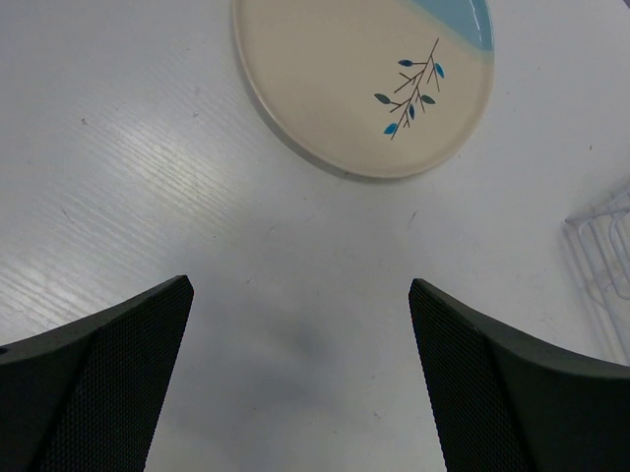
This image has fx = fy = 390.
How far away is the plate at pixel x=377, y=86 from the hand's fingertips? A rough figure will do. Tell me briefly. Distance from the fingertips to the plate: 19 centimeters.
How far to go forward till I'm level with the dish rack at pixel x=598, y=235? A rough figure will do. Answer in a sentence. In the gripper's forward direction, the gap from the tips to the dish rack measures 15 centimeters.
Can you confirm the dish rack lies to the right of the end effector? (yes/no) yes
